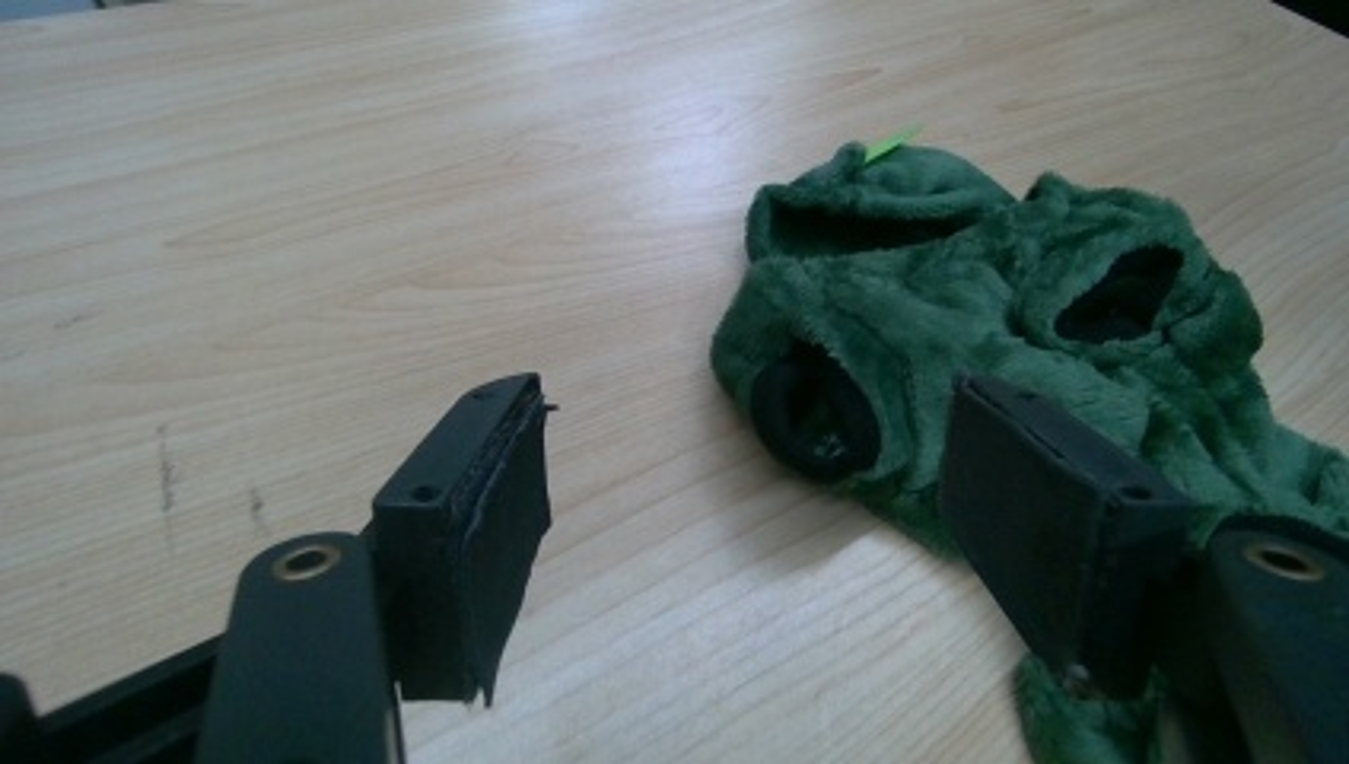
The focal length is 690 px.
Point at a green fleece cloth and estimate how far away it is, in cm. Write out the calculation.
Location: (1061, 291)
Edges: (714, 350), (1255, 350)
Span in the image = 1255 − 714 = 541 px
Real span ≈ 16.8 cm
Distance = focal length × real span / span in the image = 690 × 16.8 / 541 = 21.4 cm
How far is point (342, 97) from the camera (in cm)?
30.3
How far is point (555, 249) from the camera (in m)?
0.257
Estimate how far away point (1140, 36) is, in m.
0.403
